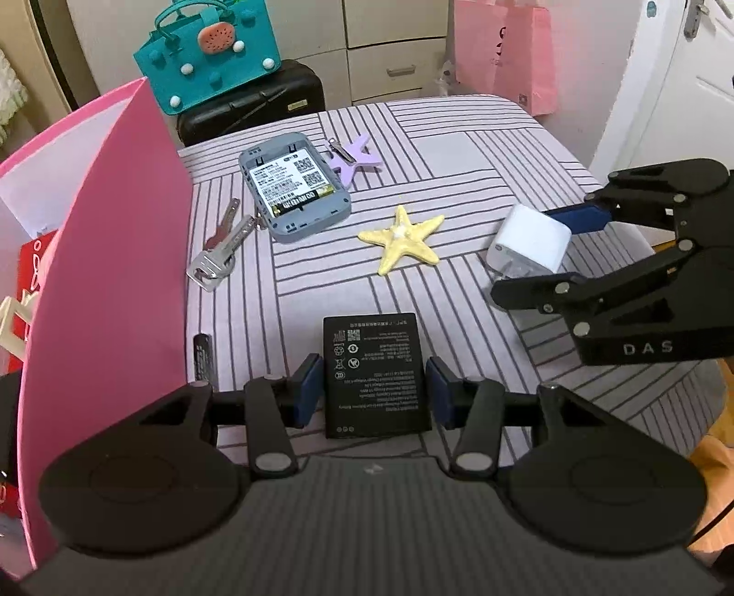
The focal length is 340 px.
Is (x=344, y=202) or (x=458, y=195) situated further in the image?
(x=458, y=195)

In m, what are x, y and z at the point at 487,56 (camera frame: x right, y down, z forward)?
(0.287, -0.557, 0.670)

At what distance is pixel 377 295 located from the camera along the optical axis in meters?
0.197

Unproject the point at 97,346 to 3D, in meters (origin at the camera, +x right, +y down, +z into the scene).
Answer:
(-0.099, 0.023, 0.093)

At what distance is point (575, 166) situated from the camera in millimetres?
268

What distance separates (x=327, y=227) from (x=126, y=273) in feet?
0.435

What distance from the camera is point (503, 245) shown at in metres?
0.180

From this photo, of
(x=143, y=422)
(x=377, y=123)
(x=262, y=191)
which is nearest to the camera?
(x=143, y=422)

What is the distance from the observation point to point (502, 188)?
0.246 m

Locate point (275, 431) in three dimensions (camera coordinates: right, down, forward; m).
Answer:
(-0.022, 0.034, 0.072)

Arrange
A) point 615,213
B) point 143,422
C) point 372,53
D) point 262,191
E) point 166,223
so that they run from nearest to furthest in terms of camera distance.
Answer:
point 143,422 → point 615,213 → point 166,223 → point 262,191 → point 372,53

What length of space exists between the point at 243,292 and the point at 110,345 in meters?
0.102

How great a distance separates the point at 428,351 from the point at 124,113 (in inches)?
8.55

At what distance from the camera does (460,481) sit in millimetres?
53

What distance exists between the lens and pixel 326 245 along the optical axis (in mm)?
218

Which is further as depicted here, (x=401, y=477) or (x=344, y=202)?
(x=344, y=202)

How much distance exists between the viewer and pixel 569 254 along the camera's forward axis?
0.209 metres

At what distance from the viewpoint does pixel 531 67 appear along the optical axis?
0.559m

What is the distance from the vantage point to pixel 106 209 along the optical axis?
4.57 inches

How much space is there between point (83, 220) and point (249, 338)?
0.111 metres

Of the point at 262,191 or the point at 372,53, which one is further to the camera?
the point at 372,53

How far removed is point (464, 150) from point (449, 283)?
0.142m

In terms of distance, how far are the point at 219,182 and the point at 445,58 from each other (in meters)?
1.037
